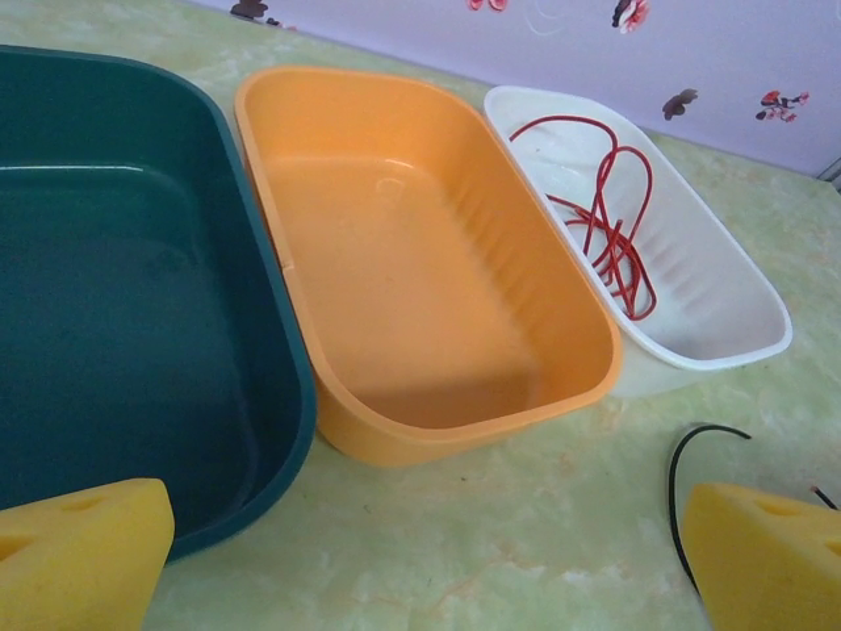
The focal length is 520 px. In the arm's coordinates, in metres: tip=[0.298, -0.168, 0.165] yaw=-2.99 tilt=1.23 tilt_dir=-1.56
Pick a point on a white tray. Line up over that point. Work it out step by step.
White tray: at (736, 329)
Spot straight below the gripper: (294, 613)
Offset right in the picture ≈ 0.269 m
Offset up in the picture ≈ 0.187 m
Picture right, in the arm's axes = (cos(yaw), sin(yaw)) = (cos(-2.99), sin(-2.99)) = (-0.989, -0.151)
Picture up, in the arm's axes = (-sin(yaw), cos(yaw)) = (0.151, -0.989)
Move = offset right × picture right + offset up × picture up = 0.269 × (-0.989, -0.151) + 0.187 × (0.151, -0.989) = (-0.238, -0.226) m
New position = tip + move = (0.298, -0.168) + (-0.238, -0.226) = (0.060, -0.394) m
Length of the move = √((-0.238)² + (-0.226)²) = 0.328 m
Already lined up (within 0.02 m)? 0.328 ≥ 0.02, so no
